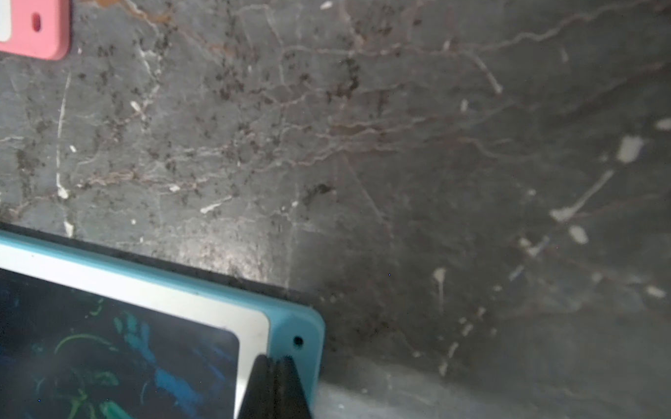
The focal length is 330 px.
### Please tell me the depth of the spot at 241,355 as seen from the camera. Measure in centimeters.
approximately 10 cm

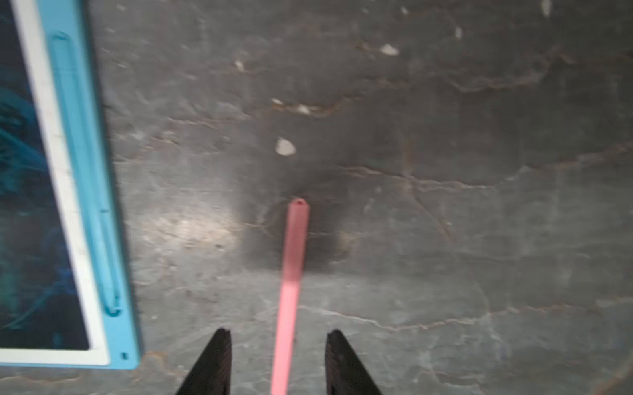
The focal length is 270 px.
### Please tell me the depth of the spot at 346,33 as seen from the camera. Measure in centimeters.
approximately 11 cm

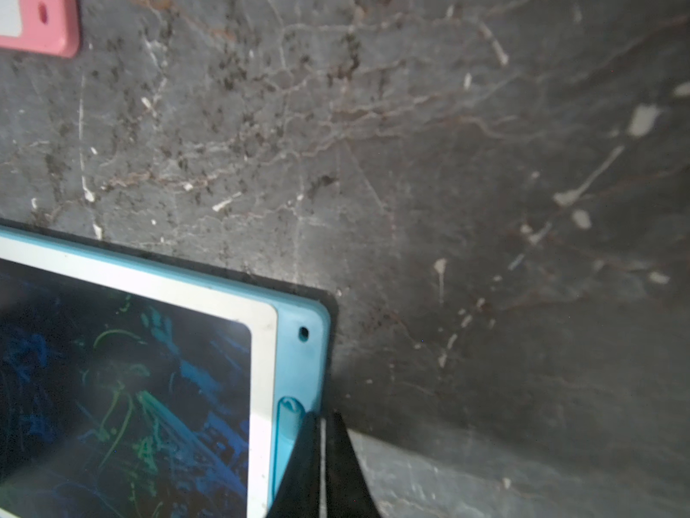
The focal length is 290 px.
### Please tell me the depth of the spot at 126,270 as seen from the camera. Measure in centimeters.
approximately 10 cm

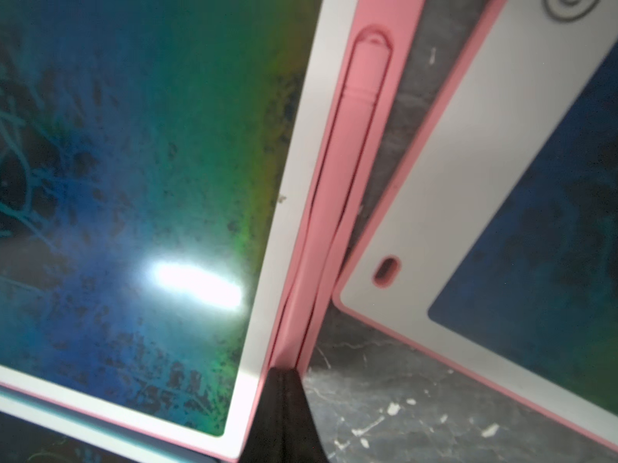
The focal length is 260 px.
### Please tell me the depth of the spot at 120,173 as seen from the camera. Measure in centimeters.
approximately 8 cm

